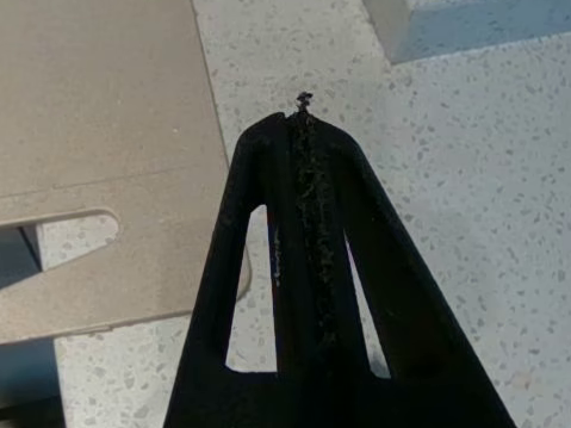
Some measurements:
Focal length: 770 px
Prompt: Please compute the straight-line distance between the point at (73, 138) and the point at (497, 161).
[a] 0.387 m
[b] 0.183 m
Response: [b] 0.183 m

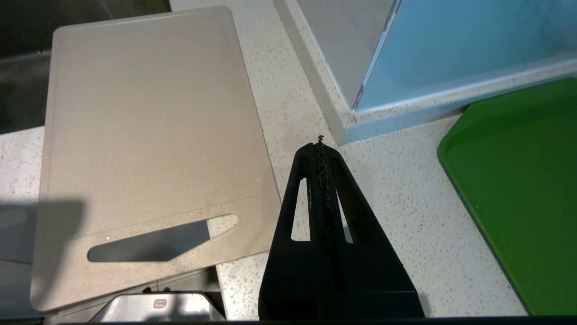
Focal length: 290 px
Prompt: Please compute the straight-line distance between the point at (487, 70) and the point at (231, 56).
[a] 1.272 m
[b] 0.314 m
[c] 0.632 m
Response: [b] 0.314 m

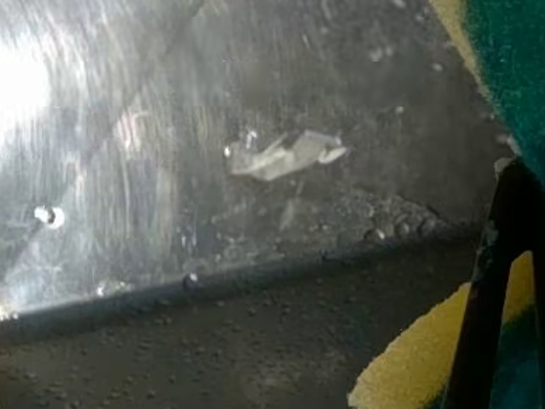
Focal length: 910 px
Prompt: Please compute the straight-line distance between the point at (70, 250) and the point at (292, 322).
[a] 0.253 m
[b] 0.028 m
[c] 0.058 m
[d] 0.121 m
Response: [d] 0.121 m

